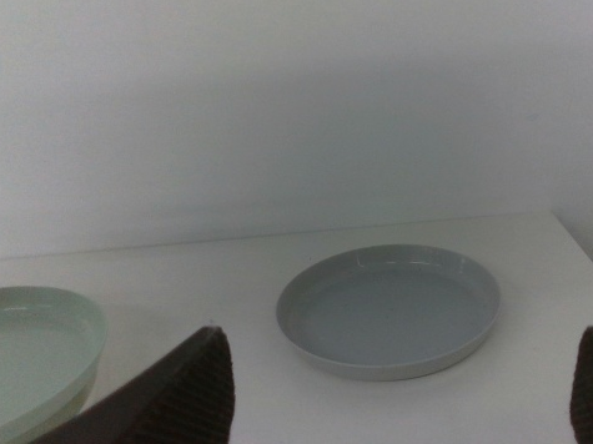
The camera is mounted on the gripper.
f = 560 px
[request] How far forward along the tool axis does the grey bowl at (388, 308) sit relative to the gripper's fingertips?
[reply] 0.328 m
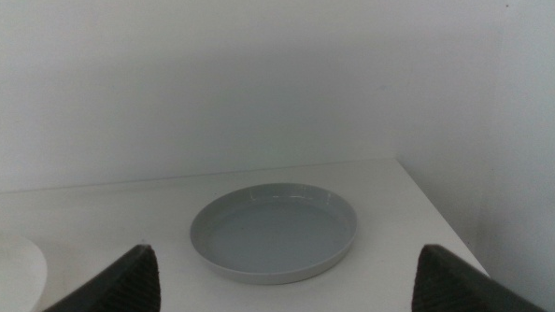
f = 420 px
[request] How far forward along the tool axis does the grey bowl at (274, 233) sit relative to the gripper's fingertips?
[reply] 0.327 m
